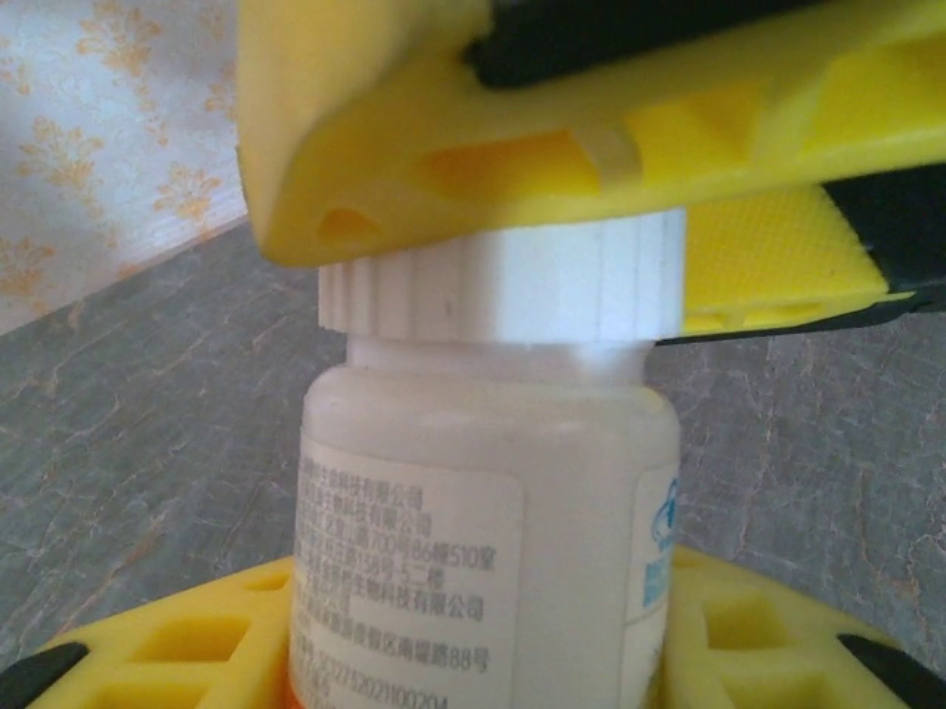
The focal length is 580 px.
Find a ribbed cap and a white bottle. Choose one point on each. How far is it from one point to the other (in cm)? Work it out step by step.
Ribbed cap: pixel (599, 281), depth ≈ 5.6 cm
White bottle: pixel (491, 451), depth ≈ 5.3 cm
Gap in the image plane ≈ 1.9 cm
Depth gap = 5.6 - 5.3 = 0.3 cm
Straight-line distance = √(gap in the image plane² + depth gap²) = √(1.9² + 0.3²) = 1.9 cm
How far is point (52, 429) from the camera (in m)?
0.365
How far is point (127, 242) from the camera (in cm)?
48.4
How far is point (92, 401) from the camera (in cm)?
38.0
